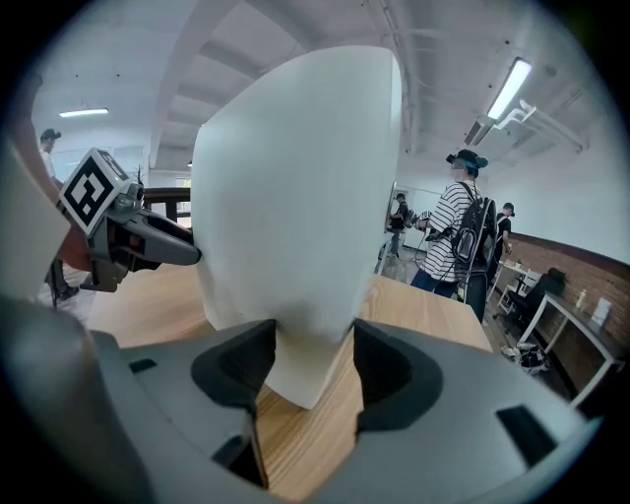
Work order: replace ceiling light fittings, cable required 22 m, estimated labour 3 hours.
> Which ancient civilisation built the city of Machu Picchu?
The Inca
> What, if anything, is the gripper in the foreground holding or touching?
It is gripping a large, smooth white object between its black fingertips.
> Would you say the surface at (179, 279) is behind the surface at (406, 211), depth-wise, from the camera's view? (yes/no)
no
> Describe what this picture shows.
A wide-angle view of a gripper with black fingertips on a large white object over a wooden table, with a second gripper on the left and several people standing in a bright room behind.
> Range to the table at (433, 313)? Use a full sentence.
Looking through the camera, the table at (433, 313) is about 13.5 in away.
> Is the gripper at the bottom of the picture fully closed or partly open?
Partly open
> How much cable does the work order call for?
The work order calls for 22 m of cable.
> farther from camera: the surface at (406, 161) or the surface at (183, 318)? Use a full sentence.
Between the surface at (406, 161) and the surface at (183, 318), the more distant from the lens is the surface at (406, 161).
